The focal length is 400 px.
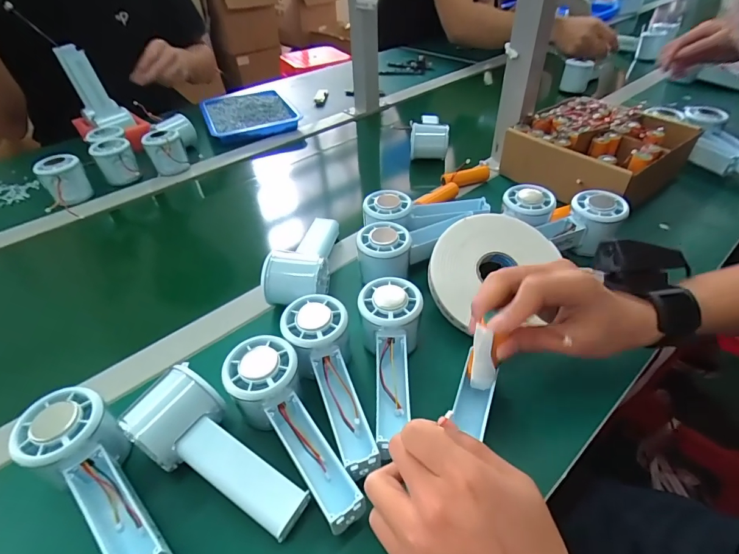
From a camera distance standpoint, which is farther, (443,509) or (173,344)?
(173,344)

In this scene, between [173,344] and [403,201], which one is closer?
[173,344]

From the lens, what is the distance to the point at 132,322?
1.089 m

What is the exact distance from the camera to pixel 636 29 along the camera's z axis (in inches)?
62.40

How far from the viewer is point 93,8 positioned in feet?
2.602

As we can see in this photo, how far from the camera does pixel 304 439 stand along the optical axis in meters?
0.308

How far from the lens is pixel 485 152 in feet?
4.206

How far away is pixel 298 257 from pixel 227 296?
1127 mm

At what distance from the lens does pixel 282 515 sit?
10.47 inches

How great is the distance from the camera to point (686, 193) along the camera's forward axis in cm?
57.7

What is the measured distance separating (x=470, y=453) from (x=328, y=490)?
115mm

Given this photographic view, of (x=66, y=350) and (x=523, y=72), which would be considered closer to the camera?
(x=523, y=72)

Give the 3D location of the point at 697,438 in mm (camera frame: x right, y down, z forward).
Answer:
(694, 342, 840)

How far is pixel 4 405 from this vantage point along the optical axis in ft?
3.016

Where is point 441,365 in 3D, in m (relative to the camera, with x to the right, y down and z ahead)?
(0.072, 0.088, 0.394)

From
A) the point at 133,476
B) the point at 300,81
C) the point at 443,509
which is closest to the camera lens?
the point at 443,509

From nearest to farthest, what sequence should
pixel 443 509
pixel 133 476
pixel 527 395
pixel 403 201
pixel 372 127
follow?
pixel 443 509
pixel 133 476
pixel 527 395
pixel 403 201
pixel 372 127

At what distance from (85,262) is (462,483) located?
1.071 metres

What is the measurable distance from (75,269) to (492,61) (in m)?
1.195

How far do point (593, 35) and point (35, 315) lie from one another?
1.473 m

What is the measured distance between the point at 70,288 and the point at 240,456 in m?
0.936

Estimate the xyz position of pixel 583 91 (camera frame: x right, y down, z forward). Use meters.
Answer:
(0.527, -0.457, 0.978)

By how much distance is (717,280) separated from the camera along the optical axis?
1.072 ft
